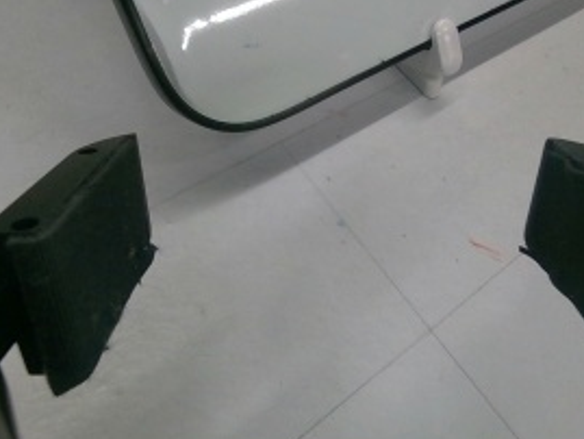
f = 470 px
how much further back is the surface at (x=578, y=57) compared to the surface at (x=498, y=144)
Round it. Say it as you would aloud.
Answer:
three centimetres
Of the surface at (x=142, y=77) and the surface at (x=113, y=366), which sits deeper in the scene?
Answer:
the surface at (x=142, y=77)
Between the surface at (x=218, y=311) and the surface at (x=381, y=348), what's the distance? Round it. Say it as you would aloud.
Answer:
six centimetres
